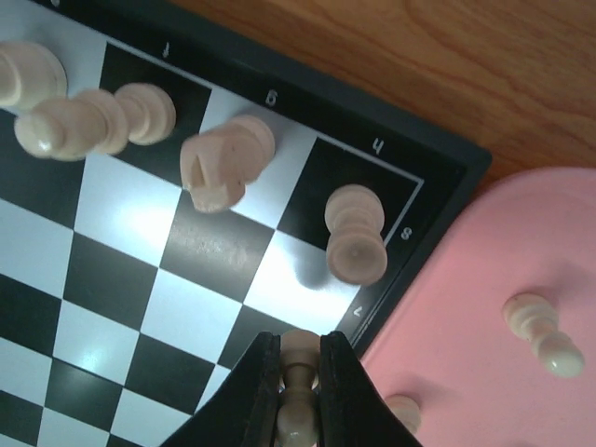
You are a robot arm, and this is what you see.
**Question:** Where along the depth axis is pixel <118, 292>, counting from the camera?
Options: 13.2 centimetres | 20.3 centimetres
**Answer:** 13.2 centimetres

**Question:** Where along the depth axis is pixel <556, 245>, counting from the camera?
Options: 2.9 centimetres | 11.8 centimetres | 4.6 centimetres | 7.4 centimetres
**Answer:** 11.8 centimetres

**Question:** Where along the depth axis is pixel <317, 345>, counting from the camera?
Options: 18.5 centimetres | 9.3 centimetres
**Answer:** 9.3 centimetres

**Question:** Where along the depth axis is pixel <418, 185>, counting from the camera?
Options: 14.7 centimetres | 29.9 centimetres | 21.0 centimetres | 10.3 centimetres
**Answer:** 10.3 centimetres

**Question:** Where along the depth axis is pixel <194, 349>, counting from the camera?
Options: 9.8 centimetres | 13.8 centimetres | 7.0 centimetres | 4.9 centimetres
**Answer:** 13.8 centimetres

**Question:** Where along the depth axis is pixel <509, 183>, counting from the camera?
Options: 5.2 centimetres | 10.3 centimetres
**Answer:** 10.3 centimetres

